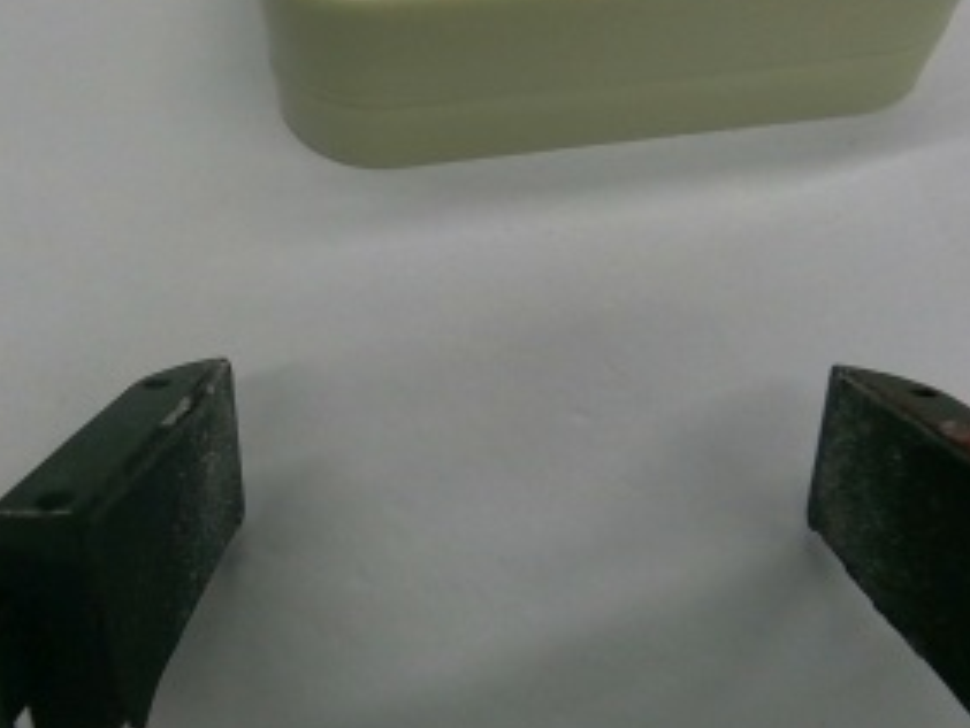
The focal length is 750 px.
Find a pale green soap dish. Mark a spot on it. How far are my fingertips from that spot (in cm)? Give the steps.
Where the fingertips would meet: at (520, 405), depth: about 11.2 cm
Pale green soap dish: at (491, 60), depth: about 11.3 cm
Forward = object depth - fingertip depth = 11.3 - 11.2 = 0.1 cm
Right of the fingertips: about -0.4 cm
Down from the fingertips: about -5.2 cm
Straight-line distance = sqrt(forward^2 + right^2 + down^2) = sqrt(0.1^2 + (-0.4)^2 + (-5.2)^2) = 5.2 cm
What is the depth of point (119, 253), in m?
0.124
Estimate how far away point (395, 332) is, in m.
0.117
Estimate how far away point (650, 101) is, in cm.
12.4
